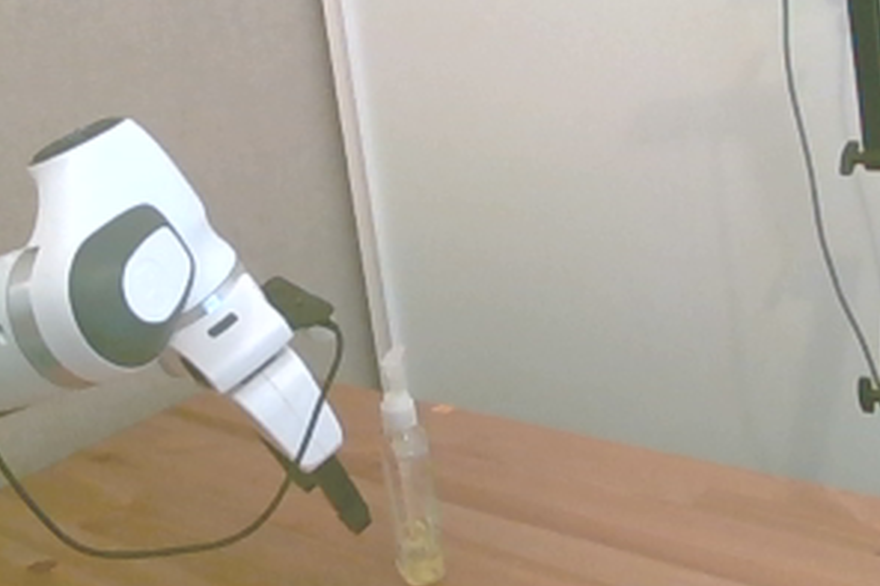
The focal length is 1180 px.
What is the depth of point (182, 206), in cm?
77.6
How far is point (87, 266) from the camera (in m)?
0.68
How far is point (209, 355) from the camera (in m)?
0.77
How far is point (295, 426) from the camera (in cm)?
77.4
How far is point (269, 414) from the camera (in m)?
0.77
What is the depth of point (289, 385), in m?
0.77
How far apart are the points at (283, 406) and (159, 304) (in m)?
0.12
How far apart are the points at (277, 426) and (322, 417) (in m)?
0.03
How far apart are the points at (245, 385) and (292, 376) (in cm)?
3.1
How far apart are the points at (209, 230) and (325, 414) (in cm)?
14.7
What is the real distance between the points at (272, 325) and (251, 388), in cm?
4.3
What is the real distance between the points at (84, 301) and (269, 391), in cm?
14.5
